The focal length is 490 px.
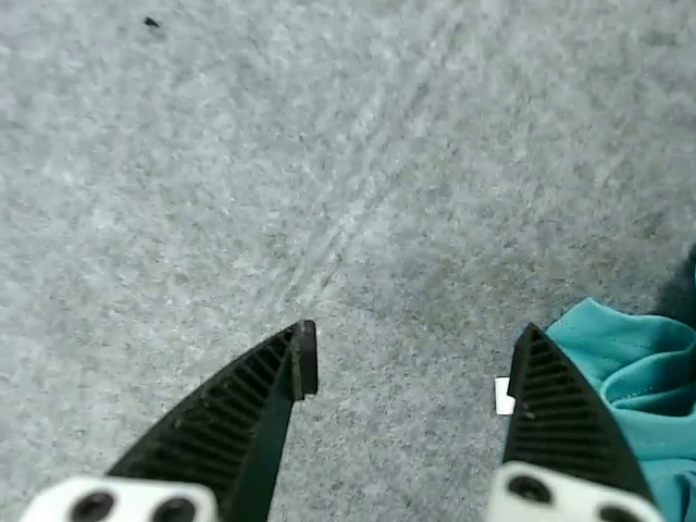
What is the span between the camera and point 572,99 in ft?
0.506

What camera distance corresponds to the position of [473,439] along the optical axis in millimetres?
182

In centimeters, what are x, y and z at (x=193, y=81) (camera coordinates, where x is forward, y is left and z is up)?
(15.6, 4.5, 5.5)

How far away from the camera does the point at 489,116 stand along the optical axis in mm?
156

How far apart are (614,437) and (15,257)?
0.182 meters

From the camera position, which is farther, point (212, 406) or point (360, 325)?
point (360, 325)

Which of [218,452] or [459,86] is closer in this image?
[218,452]

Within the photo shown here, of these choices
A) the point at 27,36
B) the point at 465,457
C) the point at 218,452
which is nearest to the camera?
the point at 218,452

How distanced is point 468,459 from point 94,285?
14.8 centimetres

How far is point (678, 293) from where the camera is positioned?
168 millimetres

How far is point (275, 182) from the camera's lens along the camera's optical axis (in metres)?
0.161

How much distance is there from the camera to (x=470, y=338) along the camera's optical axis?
0.173 metres

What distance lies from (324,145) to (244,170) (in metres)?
0.027

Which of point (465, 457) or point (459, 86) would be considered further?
point (465, 457)

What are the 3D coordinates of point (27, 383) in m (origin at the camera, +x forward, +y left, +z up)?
(0.180, 0.112, -0.046)

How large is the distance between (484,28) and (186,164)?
0.334ft

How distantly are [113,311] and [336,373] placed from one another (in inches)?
3.20

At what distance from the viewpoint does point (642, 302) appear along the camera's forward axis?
17.0 cm

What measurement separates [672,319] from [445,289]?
7.3 centimetres

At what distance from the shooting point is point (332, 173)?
16.0cm

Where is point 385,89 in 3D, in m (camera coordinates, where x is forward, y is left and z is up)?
(0.154, -0.016, 0.052)

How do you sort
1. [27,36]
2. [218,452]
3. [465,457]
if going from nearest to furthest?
[218,452] → [27,36] → [465,457]

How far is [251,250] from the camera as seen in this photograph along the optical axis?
0.548 feet
